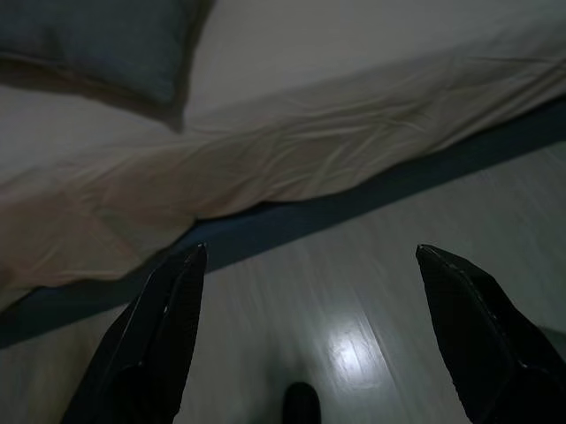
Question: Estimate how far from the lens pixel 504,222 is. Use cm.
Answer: 80.5 cm

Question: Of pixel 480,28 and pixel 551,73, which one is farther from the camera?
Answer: pixel 551,73

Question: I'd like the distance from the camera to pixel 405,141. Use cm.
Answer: 55.2 cm

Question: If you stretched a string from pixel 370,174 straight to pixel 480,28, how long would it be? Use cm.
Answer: 24.4 cm

